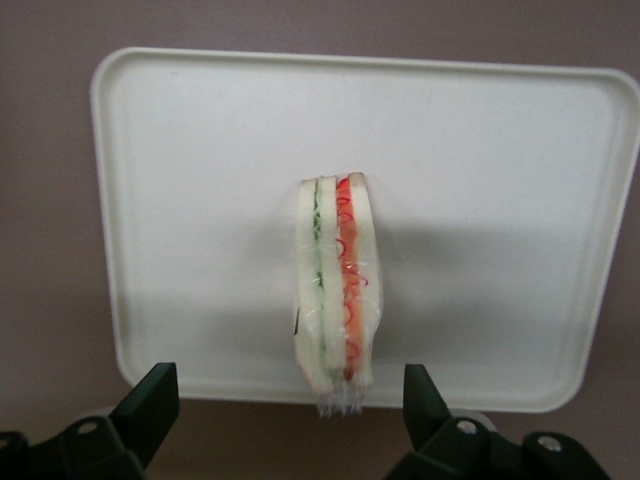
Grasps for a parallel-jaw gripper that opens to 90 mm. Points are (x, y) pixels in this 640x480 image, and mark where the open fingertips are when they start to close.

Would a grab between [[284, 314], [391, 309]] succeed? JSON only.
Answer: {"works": true}

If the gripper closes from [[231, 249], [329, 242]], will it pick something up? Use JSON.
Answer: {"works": false, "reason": "finger_hits_object"}

